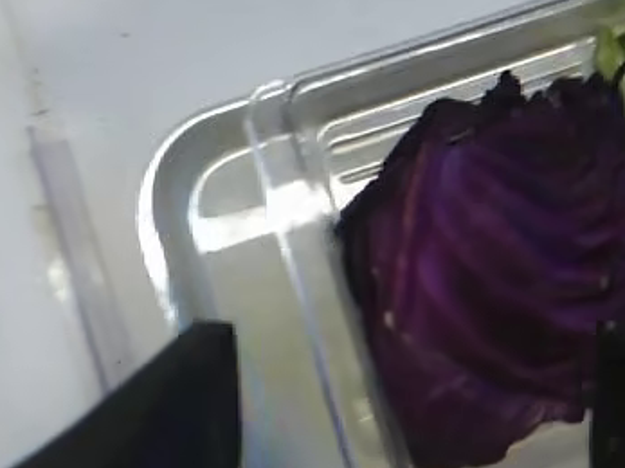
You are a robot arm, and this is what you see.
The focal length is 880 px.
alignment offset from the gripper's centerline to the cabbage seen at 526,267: 3.4cm to the right, 4.6cm down
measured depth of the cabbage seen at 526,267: 25.3cm
